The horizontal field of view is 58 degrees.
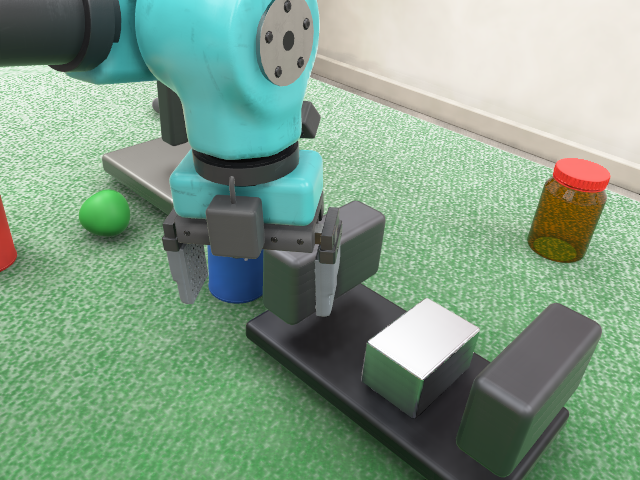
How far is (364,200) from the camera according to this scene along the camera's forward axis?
85.9cm

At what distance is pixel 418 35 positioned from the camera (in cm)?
325.8

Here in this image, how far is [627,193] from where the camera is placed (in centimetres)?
260.7

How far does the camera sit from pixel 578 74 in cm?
273.9

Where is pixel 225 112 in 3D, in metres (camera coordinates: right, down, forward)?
(-0.054, -0.072, 0.328)

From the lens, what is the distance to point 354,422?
1.647ft

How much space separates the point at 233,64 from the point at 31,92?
991 mm

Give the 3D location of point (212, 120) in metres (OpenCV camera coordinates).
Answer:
(-0.062, -0.069, 0.334)

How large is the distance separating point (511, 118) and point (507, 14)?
1.698ft

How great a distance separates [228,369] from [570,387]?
305 mm

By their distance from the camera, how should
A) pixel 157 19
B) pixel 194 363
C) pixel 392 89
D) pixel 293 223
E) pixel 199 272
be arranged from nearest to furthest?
pixel 157 19
pixel 293 223
pixel 199 272
pixel 194 363
pixel 392 89

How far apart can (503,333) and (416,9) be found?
9.642ft

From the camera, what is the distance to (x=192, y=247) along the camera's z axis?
0.432 metres

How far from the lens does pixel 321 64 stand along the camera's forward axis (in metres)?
3.635

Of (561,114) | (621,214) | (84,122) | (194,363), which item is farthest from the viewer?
(561,114)

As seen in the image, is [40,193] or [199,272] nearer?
[199,272]

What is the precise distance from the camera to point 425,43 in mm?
3246

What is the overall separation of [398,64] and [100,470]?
3.264 m

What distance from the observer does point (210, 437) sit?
1.628 ft

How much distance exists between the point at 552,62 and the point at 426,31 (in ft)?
2.420

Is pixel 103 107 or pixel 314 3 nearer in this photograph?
pixel 314 3

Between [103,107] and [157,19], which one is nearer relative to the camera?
[157,19]

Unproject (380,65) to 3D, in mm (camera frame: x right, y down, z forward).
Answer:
(367, -1060, 3515)
